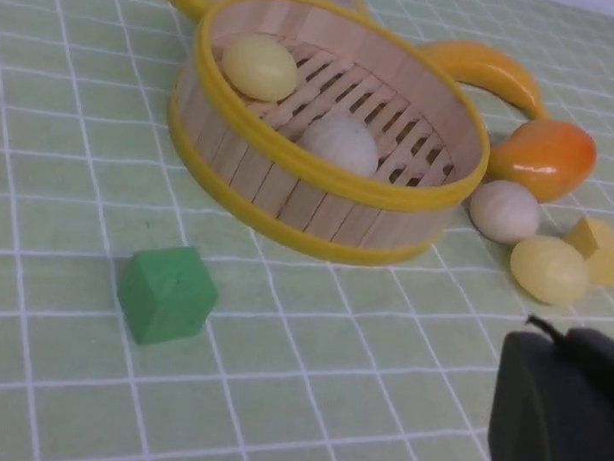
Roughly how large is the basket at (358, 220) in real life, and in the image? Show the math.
True size ≈ 19.3 cm
Opposite edges: (193, 51), (454, 210)
Apparent size = sqrt((454 - 193)^2 + (210 - 51)^2) = 306 px
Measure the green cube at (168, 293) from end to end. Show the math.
True size ≈ 4.9 cm
Opposite edges: (120, 303), (214, 284)
Apparent size = sqrt((214 - 120)^2 + (303 - 284)^2) = 96 px
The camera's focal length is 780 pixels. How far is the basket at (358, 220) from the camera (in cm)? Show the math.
Distance from the camera = focal length * true size / apparent size = 780 * 19.3 / 306 = 49.2 cm
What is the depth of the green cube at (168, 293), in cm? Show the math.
Distance from the camera = focal length * true size / apparent size = 780 * 4.9 / 96 = 39.8 cm
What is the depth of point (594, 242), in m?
0.574
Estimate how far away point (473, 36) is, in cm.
87.8
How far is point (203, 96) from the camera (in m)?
0.483
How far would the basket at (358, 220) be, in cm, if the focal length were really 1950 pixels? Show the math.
Distance from the camera = focal length * true size / apparent size = 1950 * 19.3 / 306 = 123.0 cm
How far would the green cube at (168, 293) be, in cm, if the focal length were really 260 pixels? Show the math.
Distance from the camera = focal length * true size / apparent size = 260 * 4.9 / 96 = 13.3 cm
